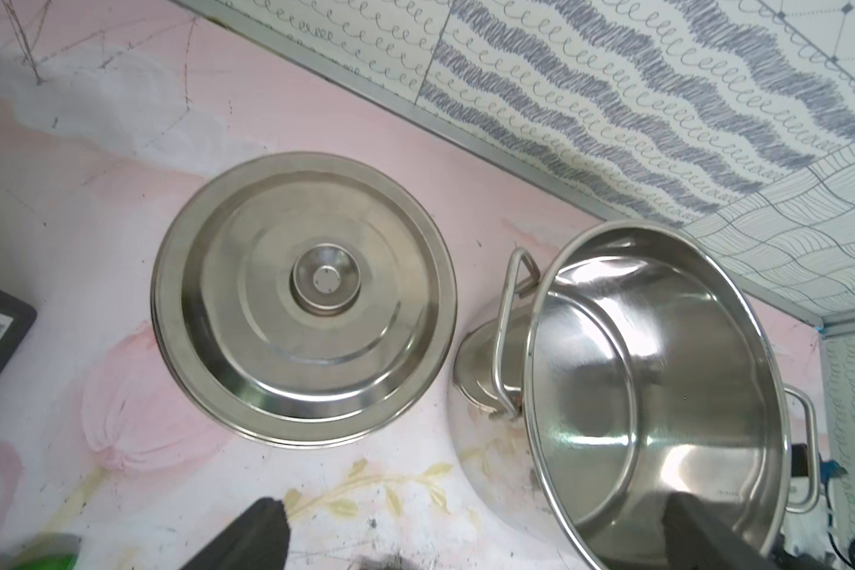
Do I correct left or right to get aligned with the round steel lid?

left

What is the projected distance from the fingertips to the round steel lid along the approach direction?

9.9 in

